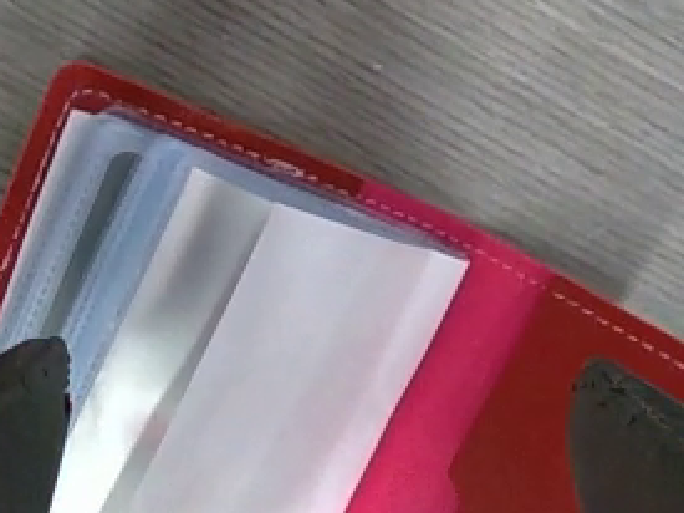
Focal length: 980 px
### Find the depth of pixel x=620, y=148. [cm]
18.8 centimetres.

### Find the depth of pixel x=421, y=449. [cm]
17.9 centimetres.

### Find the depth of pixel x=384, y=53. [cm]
18.0 centimetres.

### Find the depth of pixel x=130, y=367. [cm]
16.1 centimetres.

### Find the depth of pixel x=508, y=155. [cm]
18.6 centimetres.

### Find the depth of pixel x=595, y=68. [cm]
18.4 centimetres.

